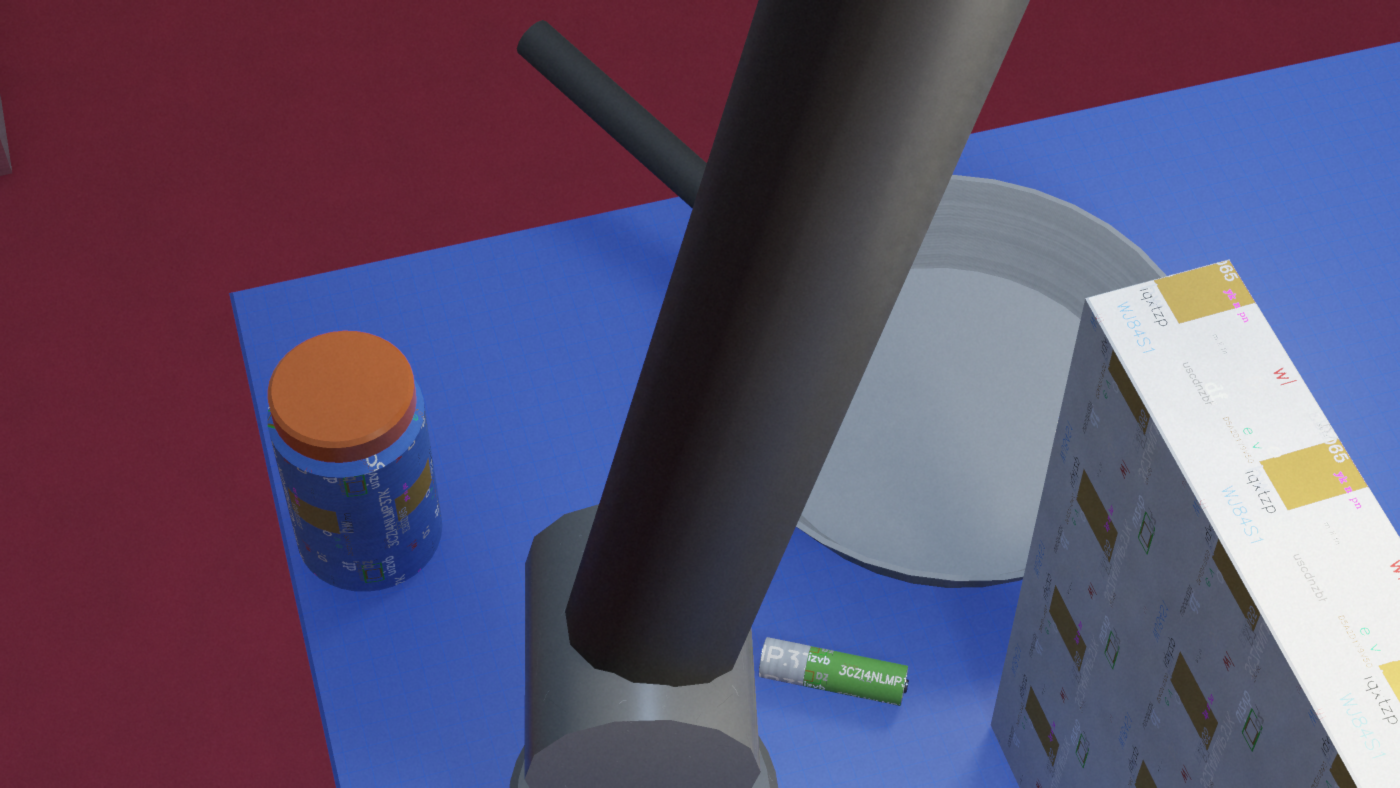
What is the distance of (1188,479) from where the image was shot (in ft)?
2.436

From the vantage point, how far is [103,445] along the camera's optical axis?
199.8 centimetres

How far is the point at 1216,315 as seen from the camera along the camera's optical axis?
78.2 cm

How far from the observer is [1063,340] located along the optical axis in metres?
1.156

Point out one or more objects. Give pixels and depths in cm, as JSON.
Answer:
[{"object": "jar", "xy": [355, 460], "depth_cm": 98.6}]

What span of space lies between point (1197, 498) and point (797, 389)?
142mm

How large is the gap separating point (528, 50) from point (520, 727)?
0.359 metres

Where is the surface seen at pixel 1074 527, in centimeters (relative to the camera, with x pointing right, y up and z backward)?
(13.9, -4.9, -85.7)

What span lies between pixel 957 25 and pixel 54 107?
180.5 cm

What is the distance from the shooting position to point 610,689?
0.832 meters

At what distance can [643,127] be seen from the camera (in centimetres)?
116.4

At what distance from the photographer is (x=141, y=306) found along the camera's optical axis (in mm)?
2089

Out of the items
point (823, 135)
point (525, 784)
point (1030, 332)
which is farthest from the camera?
point (1030, 332)

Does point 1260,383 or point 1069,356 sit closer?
point 1260,383

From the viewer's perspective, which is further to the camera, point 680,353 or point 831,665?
point 831,665

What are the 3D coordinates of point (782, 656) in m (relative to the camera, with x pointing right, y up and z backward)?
(0.037, -0.117, -1.032)

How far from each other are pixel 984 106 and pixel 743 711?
146.7cm

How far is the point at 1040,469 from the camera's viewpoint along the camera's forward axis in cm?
111.0
